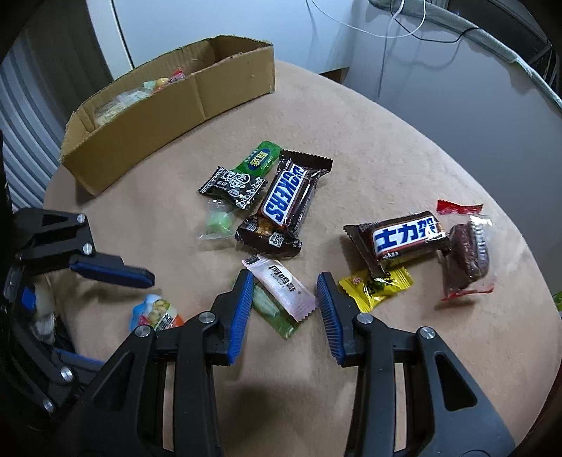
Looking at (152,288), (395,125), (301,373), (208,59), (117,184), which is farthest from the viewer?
(208,59)

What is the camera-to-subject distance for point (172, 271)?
0.132 meters

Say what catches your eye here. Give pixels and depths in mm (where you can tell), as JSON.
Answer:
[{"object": "green packet", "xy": [274, 315], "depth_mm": 119}, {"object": "pale pink stick packet", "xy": [281, 287], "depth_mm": 121}, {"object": "cardboard box", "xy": [147, 130], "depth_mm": 163}, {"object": "clear-wrapped green candy", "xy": [217, 223]}, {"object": "black wrapped candy", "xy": [232, 186], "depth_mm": 152}, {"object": "yellow candy", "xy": [376, 287], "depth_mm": 120}]

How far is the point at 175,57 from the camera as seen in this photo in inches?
9.24

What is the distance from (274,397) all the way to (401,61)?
73.5 centimetres

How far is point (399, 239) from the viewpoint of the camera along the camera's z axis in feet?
0.394

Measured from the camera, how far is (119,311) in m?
0.115

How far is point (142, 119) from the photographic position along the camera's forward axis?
0.150 meters

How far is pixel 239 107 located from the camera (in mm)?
221

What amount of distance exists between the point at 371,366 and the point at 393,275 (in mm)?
88

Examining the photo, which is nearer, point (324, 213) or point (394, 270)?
point (394, 270)

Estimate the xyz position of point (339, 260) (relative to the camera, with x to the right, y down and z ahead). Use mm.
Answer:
(36, 26, 138)

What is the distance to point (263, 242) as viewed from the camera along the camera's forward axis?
0.443 feet

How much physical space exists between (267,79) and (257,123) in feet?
0.228

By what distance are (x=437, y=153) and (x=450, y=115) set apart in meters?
0.422

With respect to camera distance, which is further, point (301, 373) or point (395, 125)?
point (395, 125)

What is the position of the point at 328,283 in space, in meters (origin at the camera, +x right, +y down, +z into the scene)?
(0.023, 0.031, 0.105)

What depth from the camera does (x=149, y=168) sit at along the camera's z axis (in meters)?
0.179
